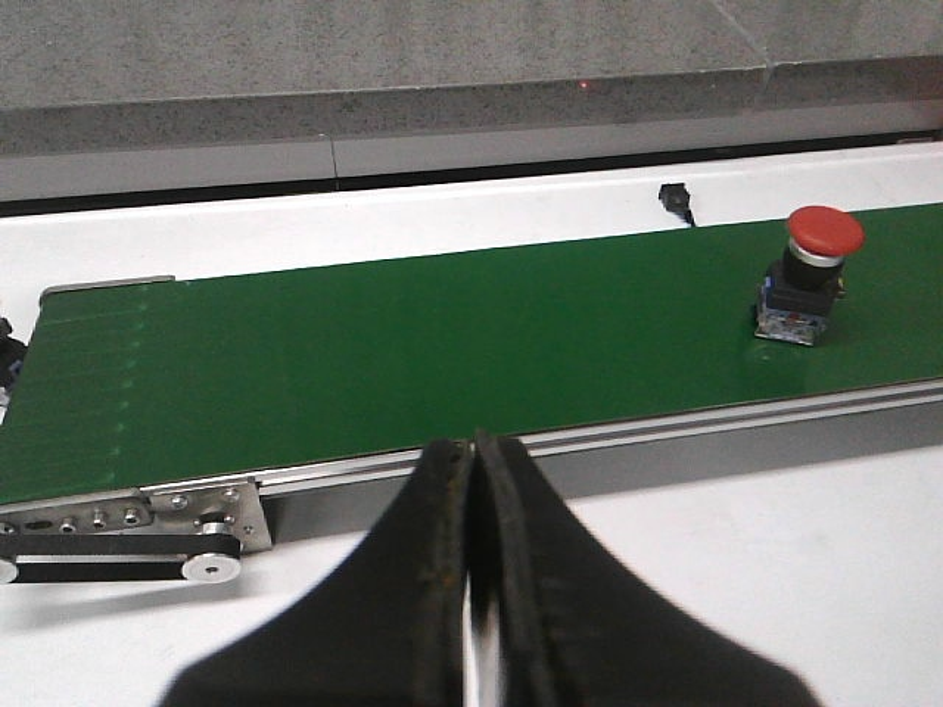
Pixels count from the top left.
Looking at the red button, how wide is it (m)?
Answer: Roughly 0.037m.
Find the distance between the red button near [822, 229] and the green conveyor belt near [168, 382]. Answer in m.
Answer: They're about 0.357m apart.
